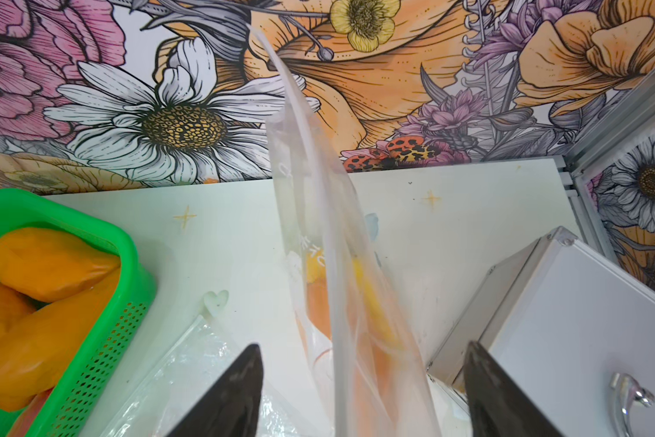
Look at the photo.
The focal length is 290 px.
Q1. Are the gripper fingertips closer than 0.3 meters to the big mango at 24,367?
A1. no

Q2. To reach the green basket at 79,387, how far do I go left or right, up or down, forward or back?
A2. 0.294 meters to the left, 0.217 meters down, 0.118 meters forward

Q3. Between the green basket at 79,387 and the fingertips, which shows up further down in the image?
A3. the green basket at 79,387

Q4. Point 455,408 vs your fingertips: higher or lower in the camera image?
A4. lower

